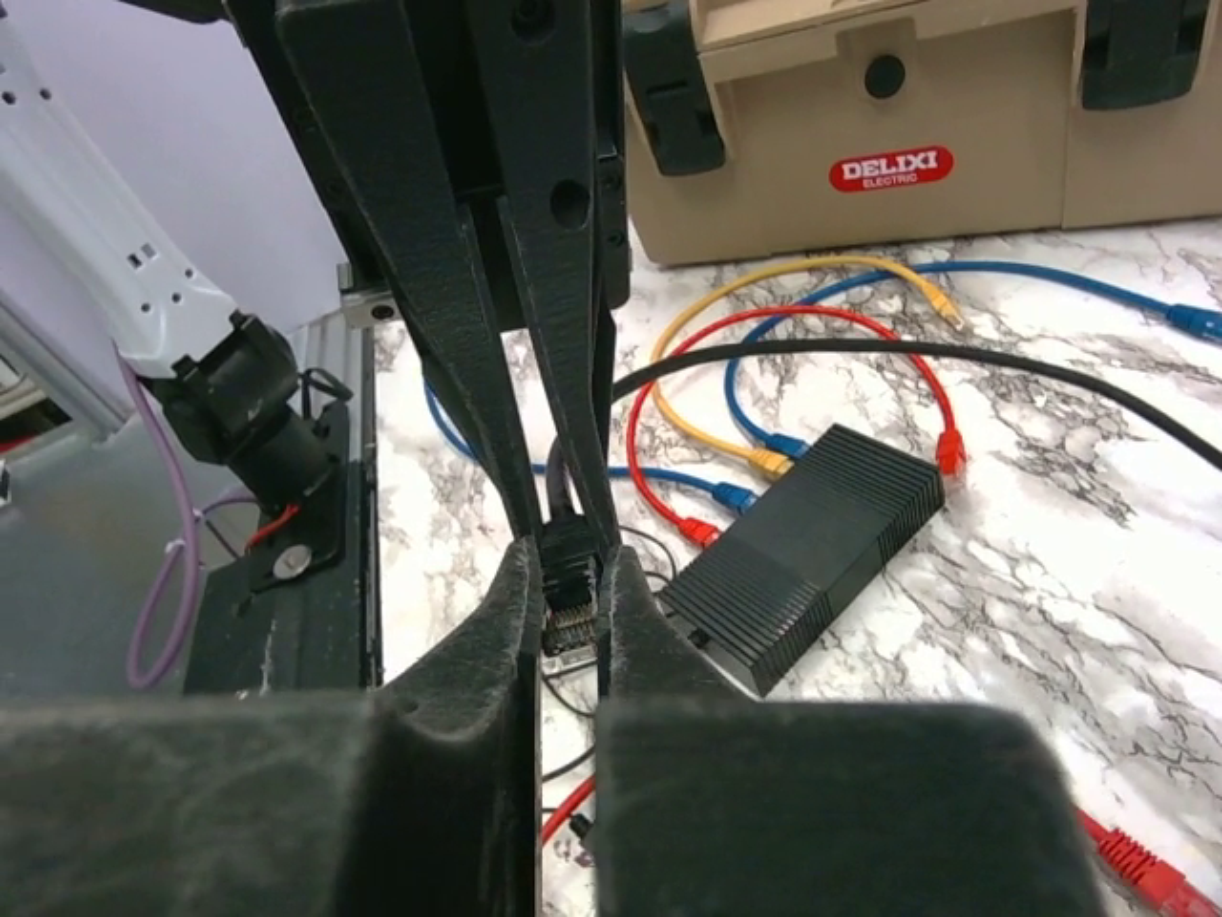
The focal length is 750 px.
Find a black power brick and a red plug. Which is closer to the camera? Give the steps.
Black power brick: at (787, 568), depth ≈ 35.6 cm
Red plug: at (701, 533), depth ≈ 39.9 cm
Compare the depths: 35.6 < 39.9
Closer: black power brick
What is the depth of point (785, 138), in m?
0.501
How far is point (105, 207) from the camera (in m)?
0.413
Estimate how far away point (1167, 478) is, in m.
0.350
